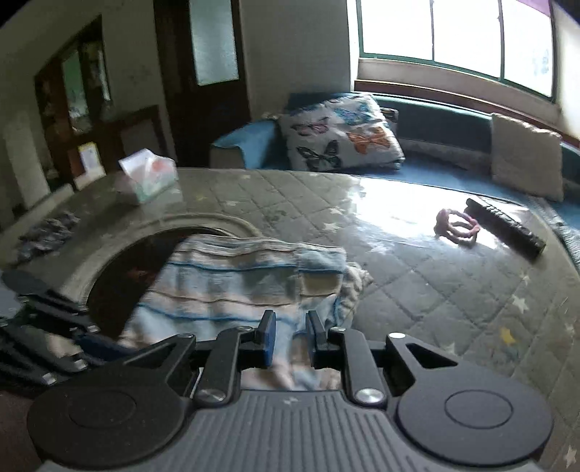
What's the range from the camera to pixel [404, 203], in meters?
0.386 meters
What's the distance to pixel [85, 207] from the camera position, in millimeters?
505 millimeters
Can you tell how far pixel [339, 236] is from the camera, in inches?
13.1 inches
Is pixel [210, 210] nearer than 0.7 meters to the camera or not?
Yes
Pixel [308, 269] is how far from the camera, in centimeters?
26.0 centimeters
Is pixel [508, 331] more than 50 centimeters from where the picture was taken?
No
